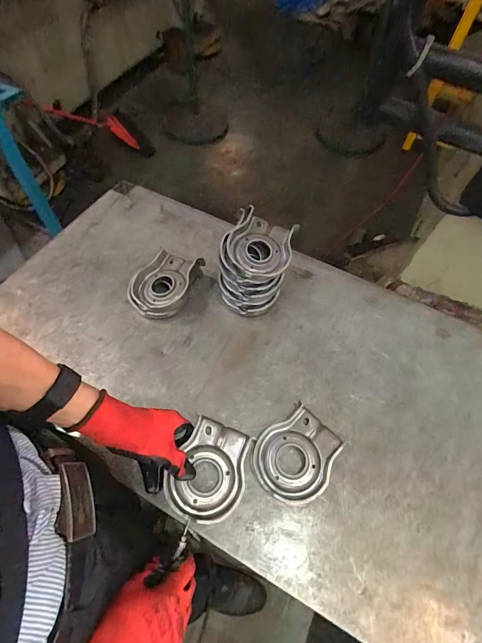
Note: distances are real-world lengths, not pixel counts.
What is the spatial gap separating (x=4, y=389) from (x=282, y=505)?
35.9 cm

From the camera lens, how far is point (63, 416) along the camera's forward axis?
351mm

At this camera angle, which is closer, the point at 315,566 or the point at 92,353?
the point at 315,566

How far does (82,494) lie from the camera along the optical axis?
32.9cm

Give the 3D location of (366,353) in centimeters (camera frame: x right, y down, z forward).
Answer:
(21.5, 5.5, 57.5)

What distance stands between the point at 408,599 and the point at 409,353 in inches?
13.56

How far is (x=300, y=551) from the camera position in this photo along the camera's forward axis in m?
0.423

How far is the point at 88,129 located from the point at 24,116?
11.43 inches

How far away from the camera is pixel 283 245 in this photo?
580mm

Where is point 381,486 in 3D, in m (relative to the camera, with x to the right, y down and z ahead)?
(0.196, 0.231, 0.466)

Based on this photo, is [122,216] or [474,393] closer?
[474,393]

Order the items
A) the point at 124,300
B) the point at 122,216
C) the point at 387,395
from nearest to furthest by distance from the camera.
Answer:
1. the point at 387,395
2. the point at 124,300
3. the point at 122,216

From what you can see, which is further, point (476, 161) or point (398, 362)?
point (398, 362)

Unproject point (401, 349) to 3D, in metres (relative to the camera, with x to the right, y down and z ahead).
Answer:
(0.280, 0.050, 0.584)

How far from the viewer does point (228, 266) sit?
0.526 meters

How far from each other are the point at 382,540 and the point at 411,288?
463 millimetres

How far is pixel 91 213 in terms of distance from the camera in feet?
2.286

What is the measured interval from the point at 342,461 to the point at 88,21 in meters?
2.479

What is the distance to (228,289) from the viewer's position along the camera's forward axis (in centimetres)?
56.0

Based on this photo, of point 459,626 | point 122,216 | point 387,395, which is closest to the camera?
point 459,626

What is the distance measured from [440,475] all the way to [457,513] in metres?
0.047

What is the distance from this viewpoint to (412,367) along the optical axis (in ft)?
1.865

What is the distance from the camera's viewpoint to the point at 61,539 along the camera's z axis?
0.296 metres
